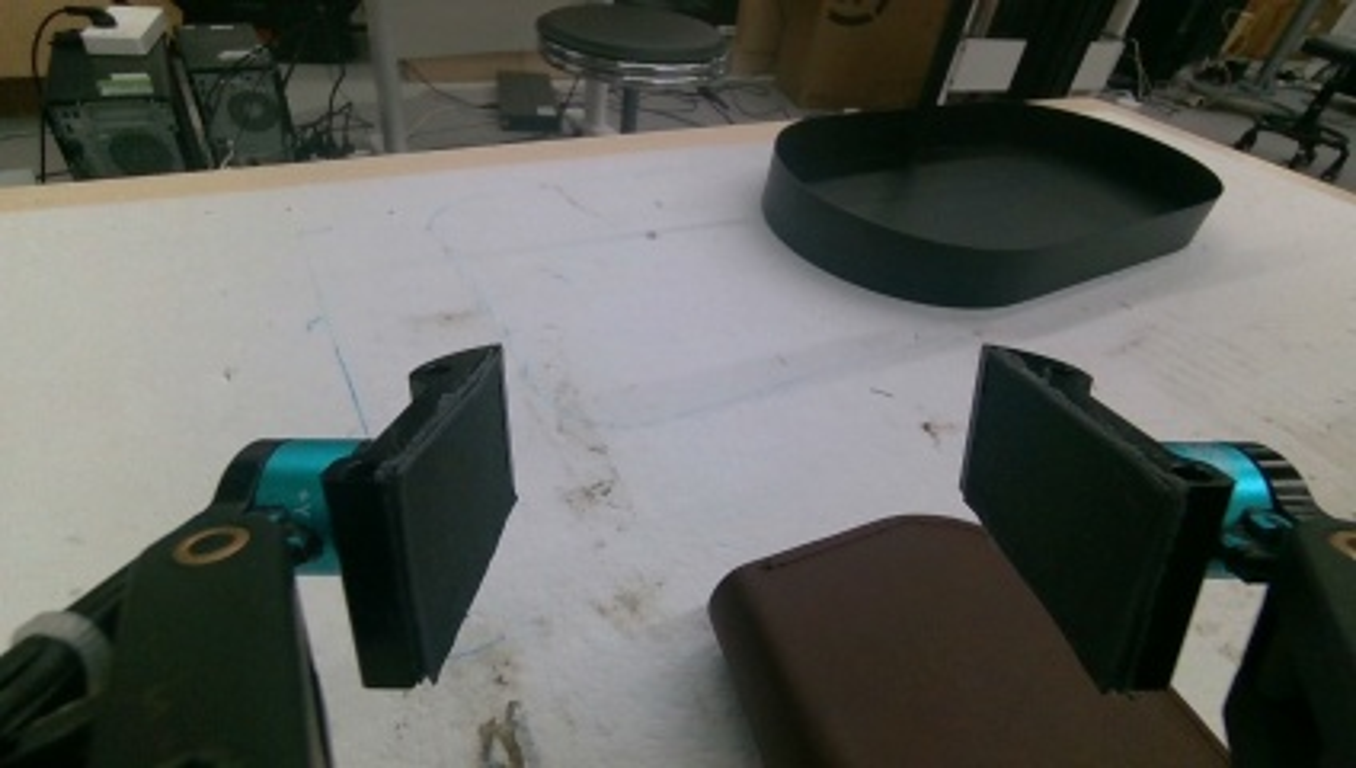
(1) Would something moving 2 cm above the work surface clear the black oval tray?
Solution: Nope.
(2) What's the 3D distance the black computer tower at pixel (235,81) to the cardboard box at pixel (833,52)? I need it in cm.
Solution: 192.9 cm.
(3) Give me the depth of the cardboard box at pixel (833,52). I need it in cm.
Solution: 248.3 cm.
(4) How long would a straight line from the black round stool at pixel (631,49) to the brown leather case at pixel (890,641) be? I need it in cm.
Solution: 104.0 cm.
